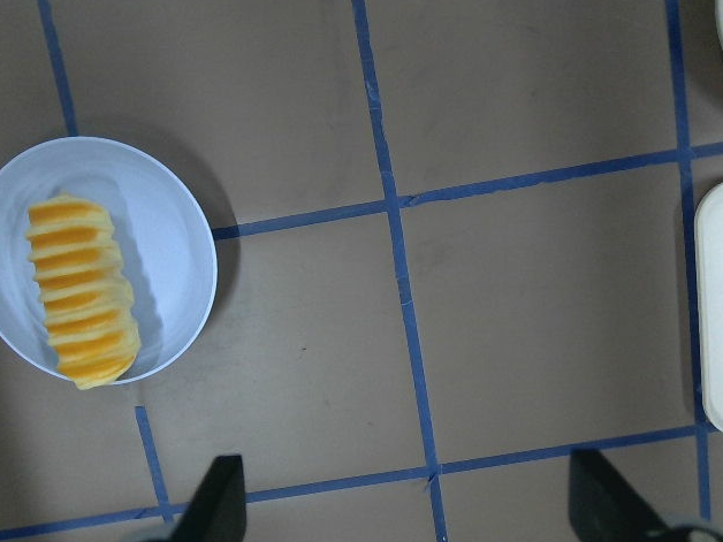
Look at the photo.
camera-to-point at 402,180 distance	43.6 cm
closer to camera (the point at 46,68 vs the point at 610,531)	The point at 610,531
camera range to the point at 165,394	47.1 cm
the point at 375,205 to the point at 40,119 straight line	28.0 cm
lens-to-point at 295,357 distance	46.3 cm
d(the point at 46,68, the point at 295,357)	30.8 cm
